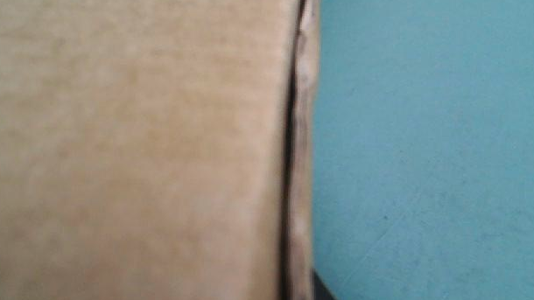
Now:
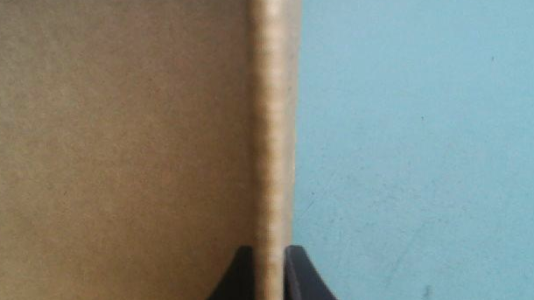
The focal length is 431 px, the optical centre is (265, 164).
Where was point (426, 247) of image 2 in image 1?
out of view
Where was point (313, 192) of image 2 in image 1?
[387, 216]
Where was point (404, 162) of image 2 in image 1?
[532, 174]
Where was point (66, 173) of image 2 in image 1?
out of view
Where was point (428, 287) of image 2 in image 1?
out of view
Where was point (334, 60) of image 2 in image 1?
[421, 24]
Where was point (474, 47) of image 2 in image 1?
out of view
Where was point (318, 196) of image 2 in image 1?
[394, 222]
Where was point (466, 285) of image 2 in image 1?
out of view
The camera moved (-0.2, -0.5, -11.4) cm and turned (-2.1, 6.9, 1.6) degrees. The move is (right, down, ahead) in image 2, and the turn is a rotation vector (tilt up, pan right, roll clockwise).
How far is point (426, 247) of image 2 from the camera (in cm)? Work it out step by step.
Same point in image 1: out of view, so can't triangulate
Estimated depth ≈ 35.3 cm
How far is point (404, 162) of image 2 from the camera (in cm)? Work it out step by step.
Same point in image 1: (532, 174)
Lens distortion: small
With the camera's turn undone = (532, 174) rotated by (2.1, -6.9, -1.6) degrees = (465, 152)
Shift in x = 465 − 404 = 61 px
Pixels from centre = 465 − 265 = 200 px
Depth = (focal length × move right − pixels from centre × move ahead) ÷ shift = (431 × (-0.2) − 200 × (-11.4)) ÷ 61 = (-86.2 − (-2280)) ÷ 61 = 2193.8 ÷ 61 = 36.0 cm
